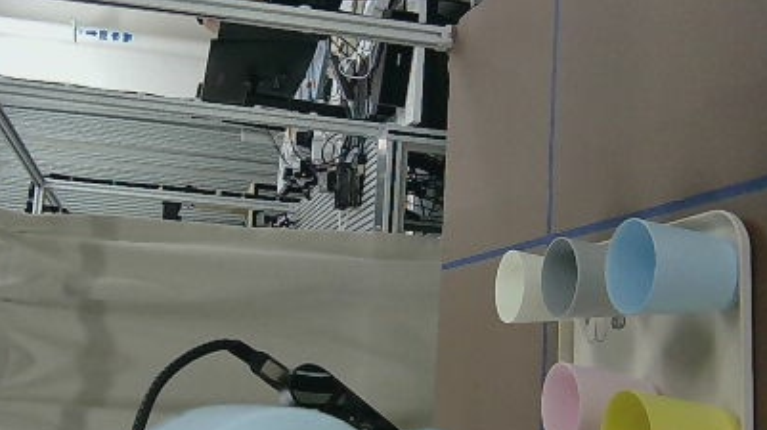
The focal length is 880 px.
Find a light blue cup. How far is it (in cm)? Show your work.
Pixel: (662, 268)
Edges: (672, 226), (672, 312)
Size in pixels = 312 - 226 = 86 px
Physical size ≈ 6.5 cm
Depth = focal length · physical size / size in pixels = 880 · 6.5 / 86 = 66.5 cm
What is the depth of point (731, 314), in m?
0.69
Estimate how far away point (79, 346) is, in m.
1.92
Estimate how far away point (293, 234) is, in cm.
200.5
